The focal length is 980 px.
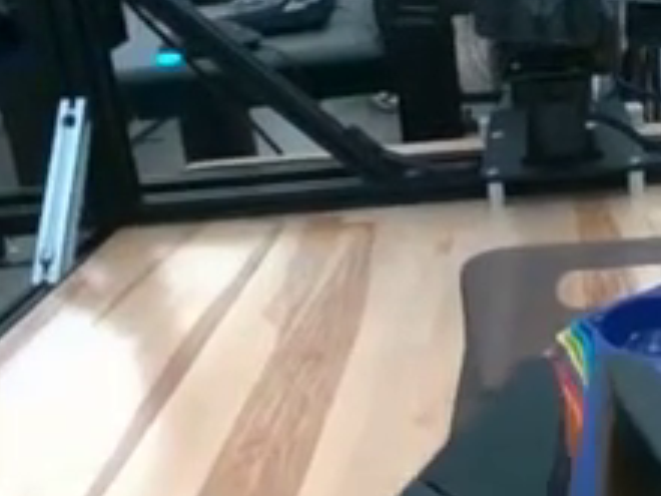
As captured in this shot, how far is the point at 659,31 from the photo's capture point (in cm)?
56.7

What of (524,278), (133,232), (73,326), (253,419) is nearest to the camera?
(524,278)

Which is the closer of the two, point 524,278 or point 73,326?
point 524,278

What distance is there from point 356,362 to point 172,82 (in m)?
0.648

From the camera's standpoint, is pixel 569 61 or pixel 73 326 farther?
pixel 569 61

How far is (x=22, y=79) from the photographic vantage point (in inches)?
31.61

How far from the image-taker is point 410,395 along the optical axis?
494mm

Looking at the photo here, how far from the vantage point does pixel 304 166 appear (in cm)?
84.6

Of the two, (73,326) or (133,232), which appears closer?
(73,326)

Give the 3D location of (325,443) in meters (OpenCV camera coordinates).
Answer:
(0.000, 0.092, 0.465)

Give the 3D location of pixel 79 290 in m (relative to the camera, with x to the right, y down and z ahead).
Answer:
(-0.170, 0.029, 0.710)

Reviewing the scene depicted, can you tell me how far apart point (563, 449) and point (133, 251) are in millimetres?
708

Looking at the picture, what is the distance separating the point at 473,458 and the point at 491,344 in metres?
0.362

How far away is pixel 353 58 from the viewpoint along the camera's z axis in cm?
115.4

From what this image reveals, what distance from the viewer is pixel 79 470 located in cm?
48.1

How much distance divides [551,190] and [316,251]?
0.629 feet

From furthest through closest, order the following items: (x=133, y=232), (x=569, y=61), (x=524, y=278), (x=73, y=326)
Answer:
(x=133, y=232) > (x=569, y=61) > (x=73, y=326) > (x=524, y=278)

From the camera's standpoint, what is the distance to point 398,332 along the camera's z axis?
0.567m

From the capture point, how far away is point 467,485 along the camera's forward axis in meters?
0.072

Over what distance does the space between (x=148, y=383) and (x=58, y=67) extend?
0.325 m

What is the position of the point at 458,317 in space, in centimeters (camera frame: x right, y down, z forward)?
(7.7, 4.1, 57.2)

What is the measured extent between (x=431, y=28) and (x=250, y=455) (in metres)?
0.772

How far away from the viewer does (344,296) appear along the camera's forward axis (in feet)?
2.058
